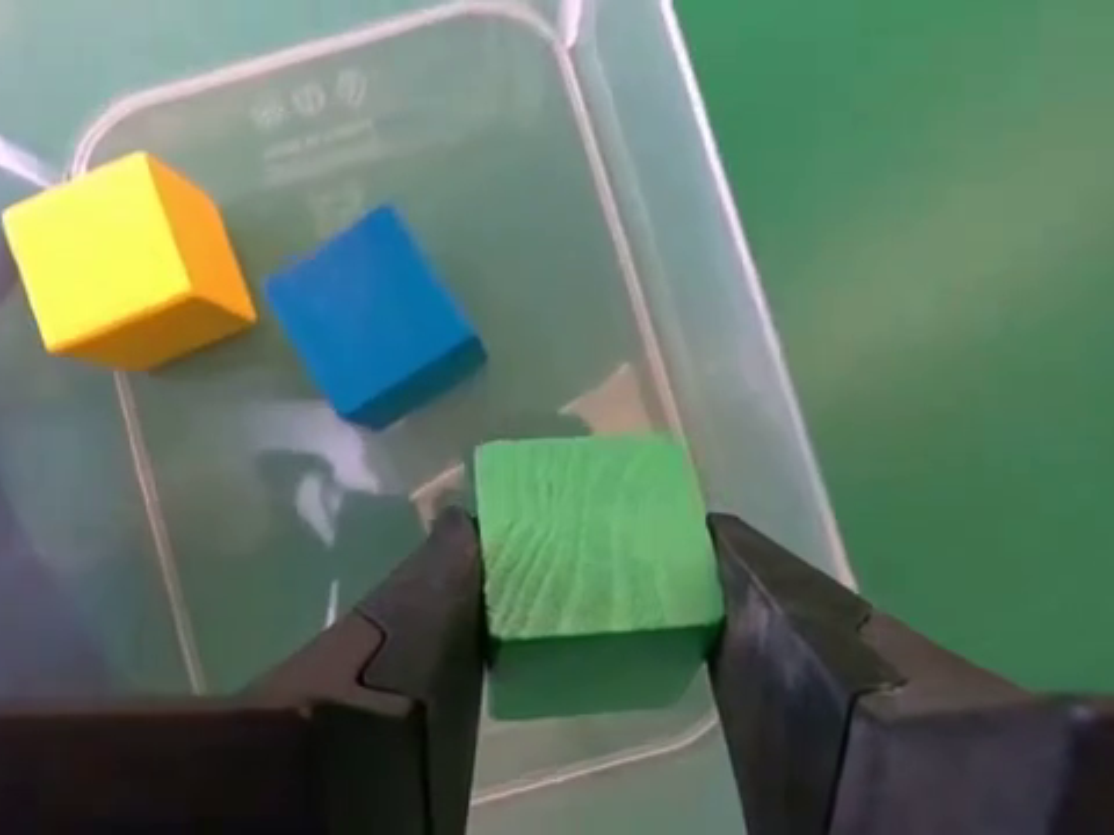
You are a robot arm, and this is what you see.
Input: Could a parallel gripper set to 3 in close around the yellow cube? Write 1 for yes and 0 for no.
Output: 1
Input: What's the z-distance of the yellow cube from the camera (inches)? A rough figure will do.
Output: 6
